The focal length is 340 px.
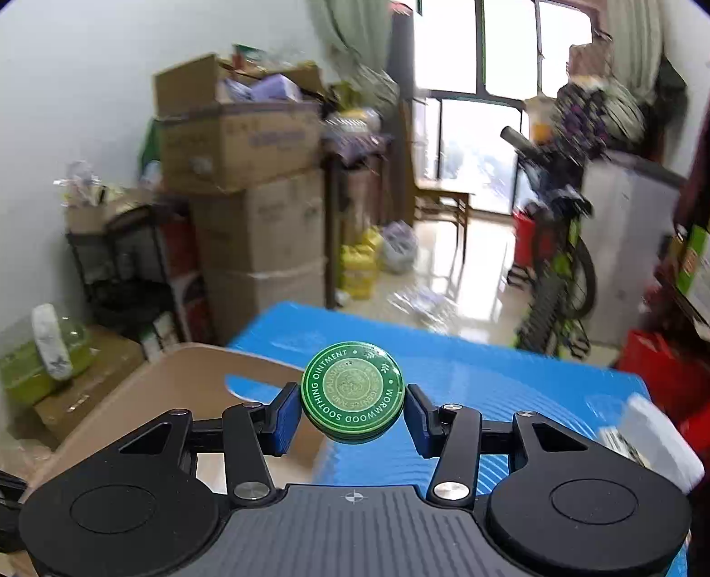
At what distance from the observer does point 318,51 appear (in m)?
1.56

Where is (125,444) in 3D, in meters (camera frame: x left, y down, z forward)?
(0.057, 0.037, 0.063)

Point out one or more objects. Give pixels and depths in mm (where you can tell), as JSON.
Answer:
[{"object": "blue mat", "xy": [514, 382], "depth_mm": 431}, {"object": "tissue pack", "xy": [659, 445]}, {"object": "beige bin", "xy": [174, 382], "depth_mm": 313}, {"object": "round green ointment tin", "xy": [353, 393], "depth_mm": 118}]

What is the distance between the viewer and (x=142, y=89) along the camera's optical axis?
0.99 metres

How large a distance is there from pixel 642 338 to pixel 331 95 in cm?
177.3

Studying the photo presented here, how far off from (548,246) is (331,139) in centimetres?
116.9

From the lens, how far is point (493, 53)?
2.25 meters

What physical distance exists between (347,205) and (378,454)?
1.22m

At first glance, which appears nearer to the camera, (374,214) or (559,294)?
(559,294)

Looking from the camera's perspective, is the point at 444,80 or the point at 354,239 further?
the point at 444,80

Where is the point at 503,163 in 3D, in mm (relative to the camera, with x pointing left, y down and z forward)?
(-1322, -1139, 2689)

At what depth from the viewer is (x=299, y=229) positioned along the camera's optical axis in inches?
43.31

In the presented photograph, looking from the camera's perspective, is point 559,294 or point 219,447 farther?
point 559,294

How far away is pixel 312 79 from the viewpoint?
98.7 cm

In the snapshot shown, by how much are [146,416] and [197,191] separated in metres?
0.68

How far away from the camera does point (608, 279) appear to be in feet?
3.66

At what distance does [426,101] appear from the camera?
2.50m

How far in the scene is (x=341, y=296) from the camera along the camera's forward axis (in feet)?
4.92
